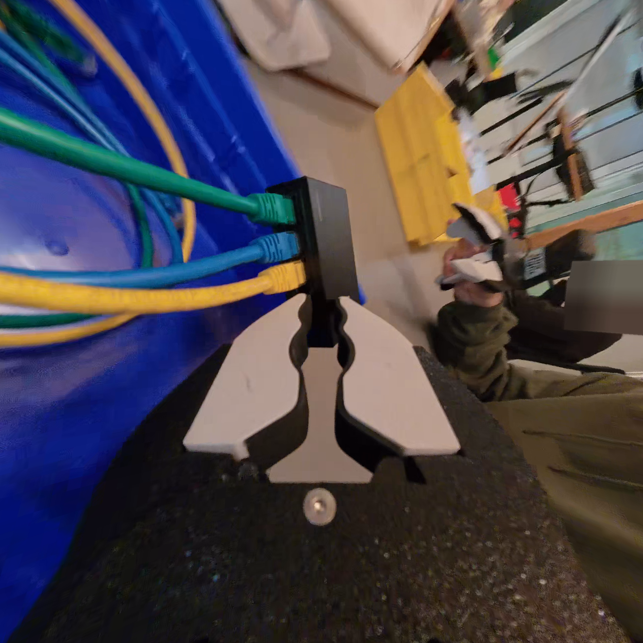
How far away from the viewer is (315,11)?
0.436m

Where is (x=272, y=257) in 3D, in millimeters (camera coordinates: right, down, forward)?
(-21, -28, 117)

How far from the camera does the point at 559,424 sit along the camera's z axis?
1.475 ft

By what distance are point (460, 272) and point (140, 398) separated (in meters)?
0.371

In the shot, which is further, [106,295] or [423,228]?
[423,228]

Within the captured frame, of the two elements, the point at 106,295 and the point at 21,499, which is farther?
the point at 21,499

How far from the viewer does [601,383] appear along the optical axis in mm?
488

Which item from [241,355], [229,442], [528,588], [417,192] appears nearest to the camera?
[528,588]

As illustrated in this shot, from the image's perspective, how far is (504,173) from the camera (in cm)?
473.0

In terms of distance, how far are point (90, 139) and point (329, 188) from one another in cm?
16.8

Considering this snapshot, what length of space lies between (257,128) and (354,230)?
0.267 meters

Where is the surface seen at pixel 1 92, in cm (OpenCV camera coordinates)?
(-17.8, -12.7, 15.0)

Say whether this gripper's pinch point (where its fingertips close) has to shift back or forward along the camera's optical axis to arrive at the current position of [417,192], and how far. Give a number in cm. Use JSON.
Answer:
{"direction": "forward", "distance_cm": 37.7}

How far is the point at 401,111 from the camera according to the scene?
0.503m

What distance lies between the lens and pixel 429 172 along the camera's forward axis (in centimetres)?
49.5

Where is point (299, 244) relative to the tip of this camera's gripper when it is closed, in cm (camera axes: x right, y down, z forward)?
(-1.0, -2.6, -1.4)

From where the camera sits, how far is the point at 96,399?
159 millimetres

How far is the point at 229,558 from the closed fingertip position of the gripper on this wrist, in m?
0.112

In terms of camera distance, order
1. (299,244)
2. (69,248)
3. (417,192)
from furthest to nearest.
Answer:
1. (417,192)
2. (69,248)
3. (299,244)

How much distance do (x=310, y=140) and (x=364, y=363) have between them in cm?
38.5

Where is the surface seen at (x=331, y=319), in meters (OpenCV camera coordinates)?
(0.005, -0.001, 0.136)

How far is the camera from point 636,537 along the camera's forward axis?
0.319 metres

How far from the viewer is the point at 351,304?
0.382ft

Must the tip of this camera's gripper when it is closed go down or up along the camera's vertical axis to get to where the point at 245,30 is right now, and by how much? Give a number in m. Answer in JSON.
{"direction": "up", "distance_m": 0.317}

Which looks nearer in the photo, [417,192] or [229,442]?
[229,442]

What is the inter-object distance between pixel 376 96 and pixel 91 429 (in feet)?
2.363

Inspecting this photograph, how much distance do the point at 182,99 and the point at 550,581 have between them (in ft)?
0.841
